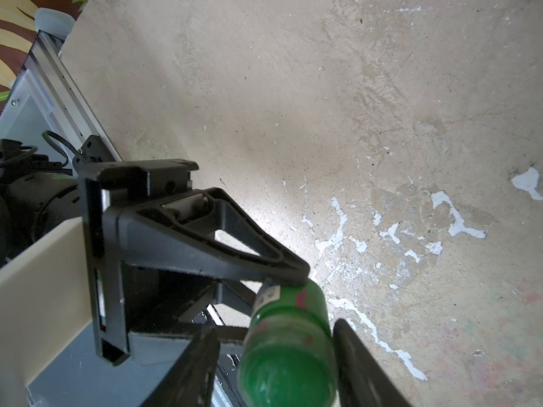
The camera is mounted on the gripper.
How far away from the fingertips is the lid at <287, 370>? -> 2.2 cm.
